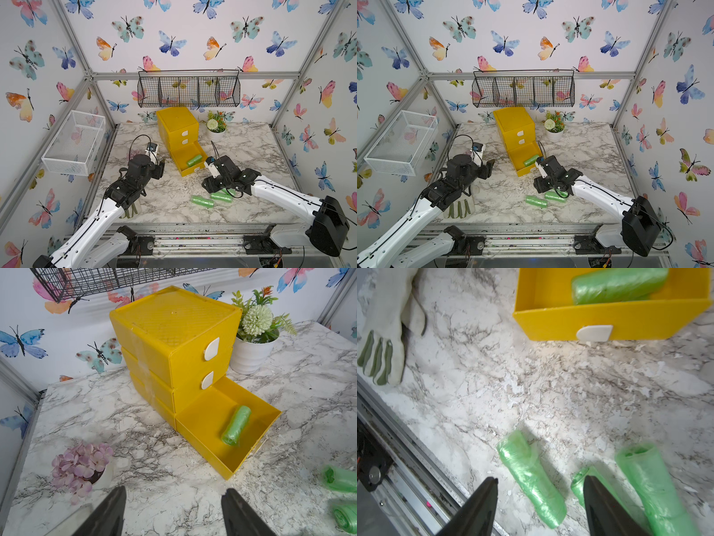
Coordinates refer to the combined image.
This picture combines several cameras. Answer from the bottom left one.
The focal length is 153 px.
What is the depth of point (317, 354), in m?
0.527
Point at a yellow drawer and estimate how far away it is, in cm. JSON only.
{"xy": [175, 329], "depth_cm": 25.9}
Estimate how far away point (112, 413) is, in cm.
45.4
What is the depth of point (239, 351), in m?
0.424
